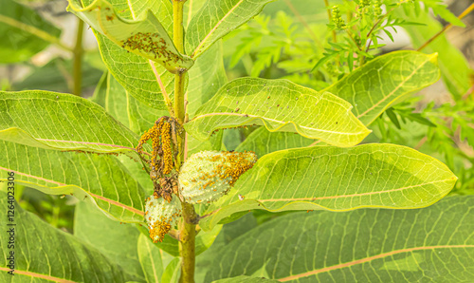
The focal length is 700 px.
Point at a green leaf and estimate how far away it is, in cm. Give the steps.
Position in the image: (337, 181)
Endpoints: (208, 208), (450, 172)
Size in pixels = √((450 - 208)² + (208 - 172)²) = 245 px
True size ≈ 14.8 cm
Depth = focal length × true size / size in pixels = 700 × 14.8 / 245 = 42.3 cm
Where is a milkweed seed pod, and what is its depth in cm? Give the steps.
Position in the image: (212, 174)
Endpoints: (179, 190), (254, 154)
Size in pixels = √((254 - 179)² + (190 - 154)²) = 83 px
True size ≈ 4.8 cm
Depth = focal length × true size / size in pixels = 700 × 4.8 / 83 = 40.5 cm
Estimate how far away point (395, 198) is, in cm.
40.9
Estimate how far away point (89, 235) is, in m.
0.579
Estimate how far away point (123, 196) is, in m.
0.451
